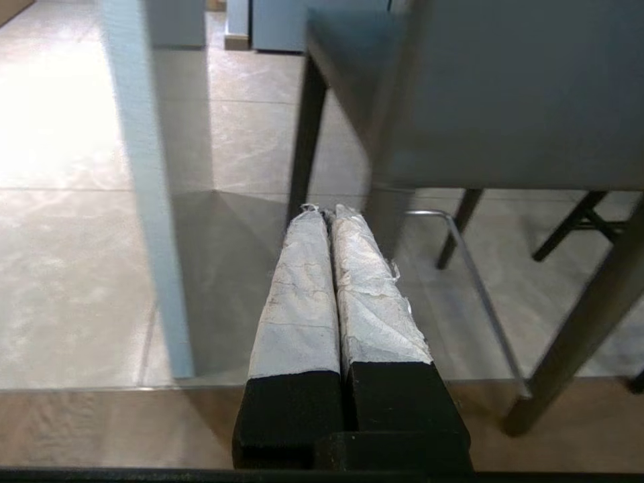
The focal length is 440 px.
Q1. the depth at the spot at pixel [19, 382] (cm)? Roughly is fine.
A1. 73 centimetres

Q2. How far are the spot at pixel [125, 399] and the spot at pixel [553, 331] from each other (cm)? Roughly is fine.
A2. 90 centimetres

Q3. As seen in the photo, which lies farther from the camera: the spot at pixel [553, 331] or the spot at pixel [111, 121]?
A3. the spot at pixel [111, 121]

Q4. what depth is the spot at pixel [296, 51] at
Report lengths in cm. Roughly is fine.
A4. 207 centimetres

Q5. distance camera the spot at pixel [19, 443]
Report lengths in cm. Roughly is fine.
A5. 66 centimetres

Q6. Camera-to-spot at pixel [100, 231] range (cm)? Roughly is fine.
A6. 104 centimetres

